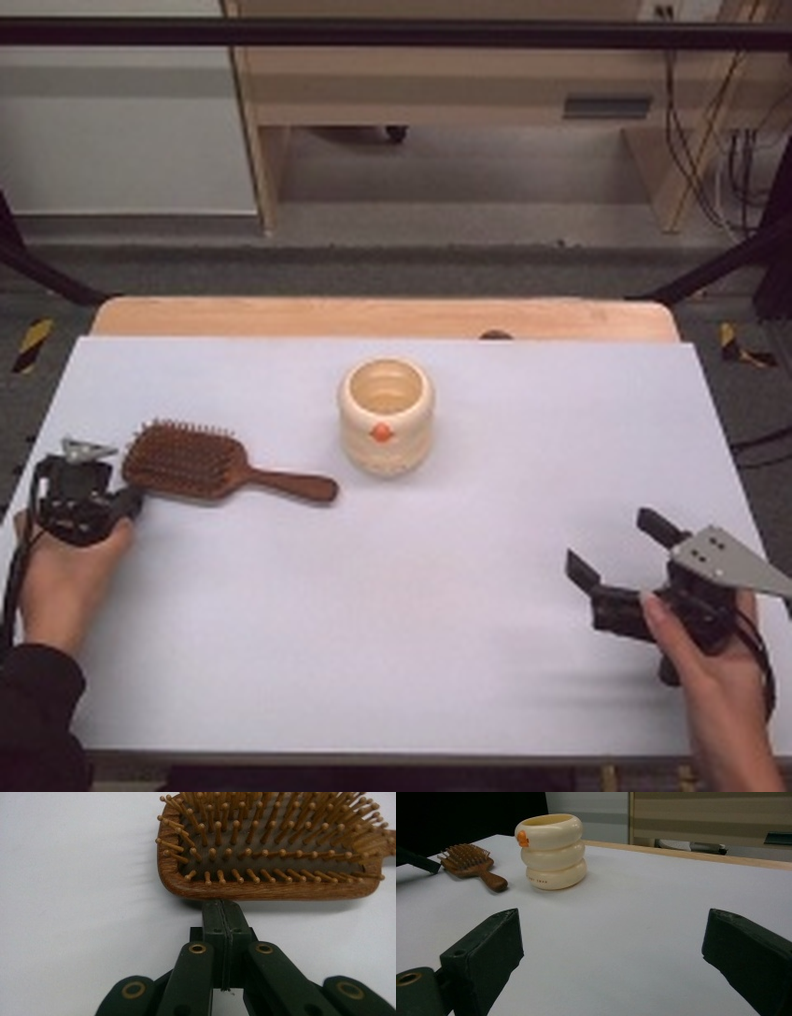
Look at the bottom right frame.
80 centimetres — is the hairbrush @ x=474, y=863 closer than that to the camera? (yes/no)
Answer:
yes
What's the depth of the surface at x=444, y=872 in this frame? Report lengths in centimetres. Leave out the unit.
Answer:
42.9
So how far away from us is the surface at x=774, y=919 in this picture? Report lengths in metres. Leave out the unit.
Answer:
0.229
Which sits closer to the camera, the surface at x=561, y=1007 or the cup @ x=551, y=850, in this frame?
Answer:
surface at x=561, y=1007
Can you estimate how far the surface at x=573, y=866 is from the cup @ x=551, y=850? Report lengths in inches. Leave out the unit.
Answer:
1.7
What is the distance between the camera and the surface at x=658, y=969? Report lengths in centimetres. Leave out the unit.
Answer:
18.7
